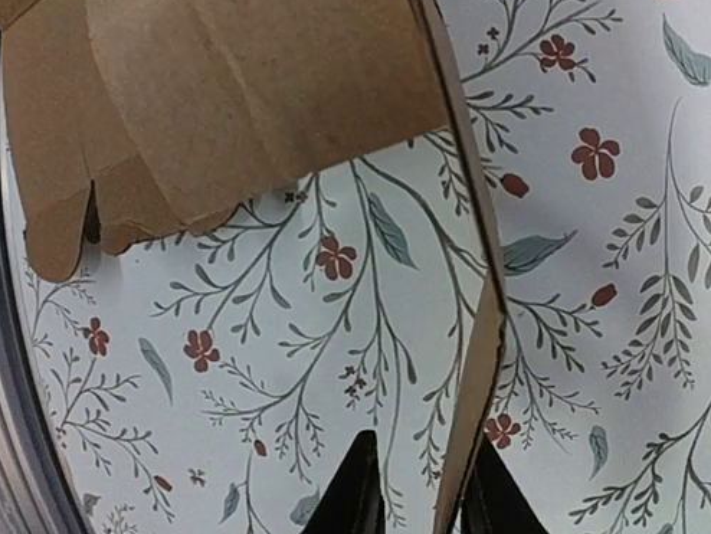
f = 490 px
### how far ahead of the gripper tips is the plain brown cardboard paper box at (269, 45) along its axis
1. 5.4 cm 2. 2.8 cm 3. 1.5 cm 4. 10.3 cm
3.

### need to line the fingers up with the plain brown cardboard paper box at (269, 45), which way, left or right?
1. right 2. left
2.

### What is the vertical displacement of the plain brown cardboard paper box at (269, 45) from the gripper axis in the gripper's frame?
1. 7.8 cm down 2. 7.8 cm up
2.

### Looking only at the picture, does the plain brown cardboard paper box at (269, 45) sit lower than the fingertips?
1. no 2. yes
1.

